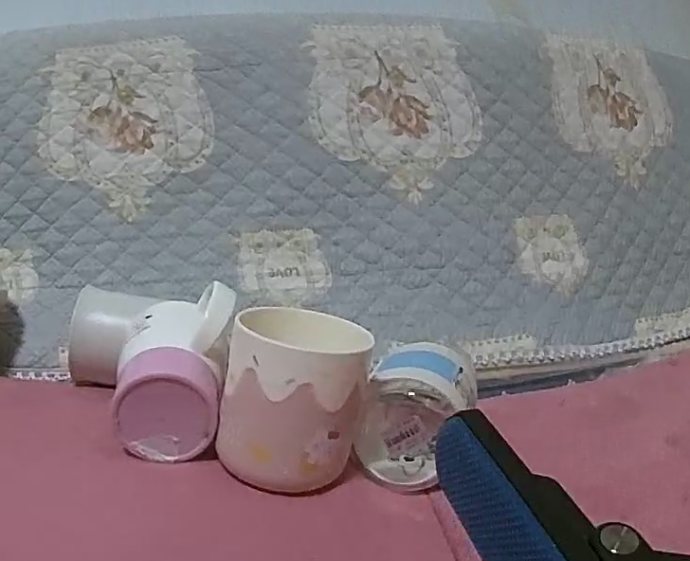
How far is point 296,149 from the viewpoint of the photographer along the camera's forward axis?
59.0cm

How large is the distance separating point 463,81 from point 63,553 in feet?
1.92

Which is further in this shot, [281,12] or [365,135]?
[281,12]

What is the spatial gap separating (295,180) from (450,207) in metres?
0.17

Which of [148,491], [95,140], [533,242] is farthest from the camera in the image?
[533,242]

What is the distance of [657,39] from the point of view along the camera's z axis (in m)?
0.74

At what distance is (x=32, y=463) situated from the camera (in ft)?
0.96

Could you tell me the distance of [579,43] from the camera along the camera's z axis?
65.1 centimetres

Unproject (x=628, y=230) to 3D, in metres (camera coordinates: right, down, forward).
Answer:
(0.340, -0.051, 0.630)

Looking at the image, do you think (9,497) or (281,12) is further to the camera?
(281,12)

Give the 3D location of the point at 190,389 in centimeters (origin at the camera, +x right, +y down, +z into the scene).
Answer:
(-8.7, 6.3, 32.5)

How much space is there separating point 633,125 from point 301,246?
44.7cm

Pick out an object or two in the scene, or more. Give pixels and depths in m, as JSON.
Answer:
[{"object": "white cup", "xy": [101, 345], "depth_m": 0.407}, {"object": "cream cup", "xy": [296, 402], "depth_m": 0.307}, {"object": "quilted blue cover", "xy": [386, 165], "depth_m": 0.602}, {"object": "pink-bottomed cup", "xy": [163, 411], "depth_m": 0.325}, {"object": "blue-rimmed cup", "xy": [419, 411], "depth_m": 0.357}]

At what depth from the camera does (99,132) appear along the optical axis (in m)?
0.56

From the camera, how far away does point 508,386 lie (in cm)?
52.5

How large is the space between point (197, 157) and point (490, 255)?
32.1cm

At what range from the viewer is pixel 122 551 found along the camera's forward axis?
0.794ft

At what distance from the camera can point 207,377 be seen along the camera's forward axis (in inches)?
13.28
